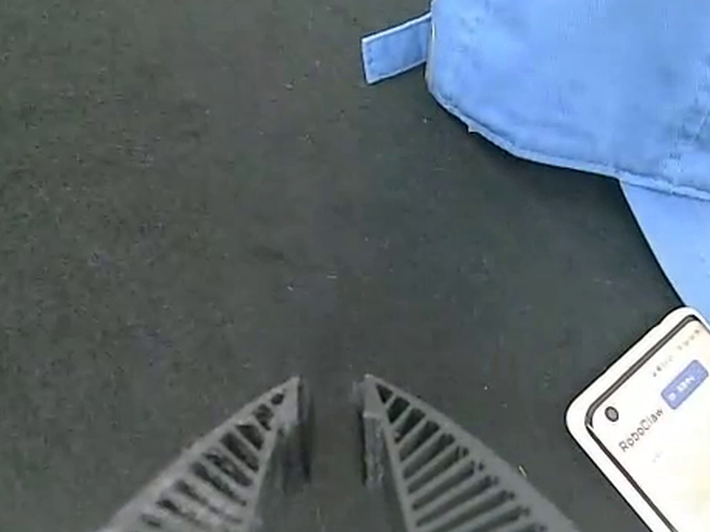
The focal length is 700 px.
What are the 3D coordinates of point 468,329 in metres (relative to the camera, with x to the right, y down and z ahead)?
(0.039, 0.022, 0.237)

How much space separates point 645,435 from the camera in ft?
0.752

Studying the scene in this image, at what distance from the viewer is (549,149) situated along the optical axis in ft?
0.850

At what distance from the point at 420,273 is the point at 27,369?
12.4cm

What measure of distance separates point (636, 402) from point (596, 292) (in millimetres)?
44

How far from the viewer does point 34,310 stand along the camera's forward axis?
199 millimetres

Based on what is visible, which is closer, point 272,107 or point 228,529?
point 228,529

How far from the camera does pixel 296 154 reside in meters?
0.250

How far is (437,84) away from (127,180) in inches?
4.88

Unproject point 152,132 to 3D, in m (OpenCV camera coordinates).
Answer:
(-0.067, -0.044, 0.237)

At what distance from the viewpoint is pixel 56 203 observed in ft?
0.706

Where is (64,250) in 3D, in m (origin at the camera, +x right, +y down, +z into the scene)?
(-0.085, -0.004, 0.209)

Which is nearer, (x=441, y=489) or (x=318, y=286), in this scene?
(x=441, y=489)

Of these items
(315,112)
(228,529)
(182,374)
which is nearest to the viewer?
(228,529)

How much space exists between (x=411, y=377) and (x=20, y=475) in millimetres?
113

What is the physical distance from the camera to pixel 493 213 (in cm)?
26.2

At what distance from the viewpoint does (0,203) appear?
210mm

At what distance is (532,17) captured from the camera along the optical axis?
0.800 feet

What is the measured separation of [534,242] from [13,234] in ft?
0.573

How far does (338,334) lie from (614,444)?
9.7 centimetres

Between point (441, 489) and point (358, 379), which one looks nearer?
point (441, 489)

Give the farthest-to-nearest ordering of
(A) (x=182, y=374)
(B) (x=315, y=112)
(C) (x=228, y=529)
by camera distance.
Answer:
(B) (x=315, y=112), (A) (x=182, y=374), (C) (x=228, y=529)

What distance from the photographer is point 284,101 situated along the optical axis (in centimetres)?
25.9
